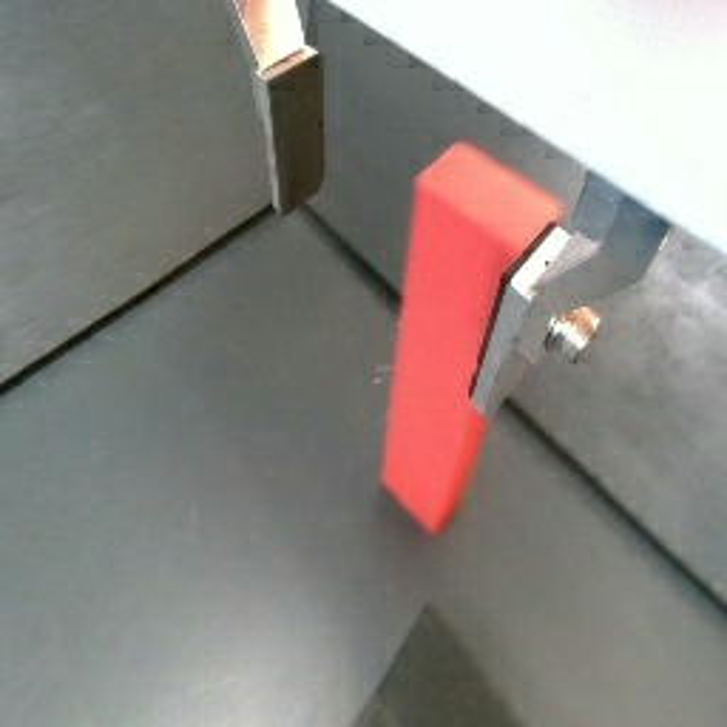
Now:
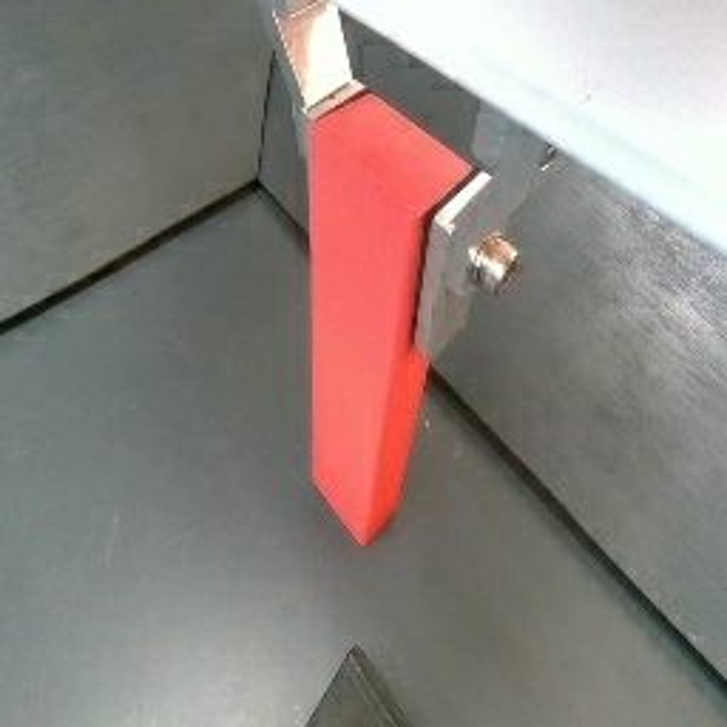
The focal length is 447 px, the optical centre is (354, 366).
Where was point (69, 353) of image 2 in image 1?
[135, 362]
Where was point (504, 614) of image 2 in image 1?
[546, 576]
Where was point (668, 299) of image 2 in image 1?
[687, 287]
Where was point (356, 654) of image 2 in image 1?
[428, 613]
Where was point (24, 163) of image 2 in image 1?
[88, 190]
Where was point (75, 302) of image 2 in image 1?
[135, 315]
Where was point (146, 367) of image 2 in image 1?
[207, 372]
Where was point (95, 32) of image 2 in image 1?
[146, 65]
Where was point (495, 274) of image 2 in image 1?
moved
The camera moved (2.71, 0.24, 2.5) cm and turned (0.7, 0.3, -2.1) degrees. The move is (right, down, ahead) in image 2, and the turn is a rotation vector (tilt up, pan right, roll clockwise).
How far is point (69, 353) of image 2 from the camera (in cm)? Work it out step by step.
In image 1: (135, 362)
Lens distortion: small
Without the rotation = (135, 362) rotated by (-0.7, -0.3, 2.1) degrees = (132, 359)
Shift in x = 132 - 69 = 63 px
Pixels from centre = 132 - 354 = -222 px
Depth = (focal length * move right - pixels from centre * move ahead) / shift = (447 * 2.71 - (-222) * 2.5) / 63 = (1211.37 - (-555)) / 63 = 1766.37 / 63 = 28.0 cm
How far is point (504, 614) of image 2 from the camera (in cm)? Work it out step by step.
In image 1: (546, 576)
Lens distortion: small, but non-square pixels can throw off triangulation
Depth ~ 21.0 cm
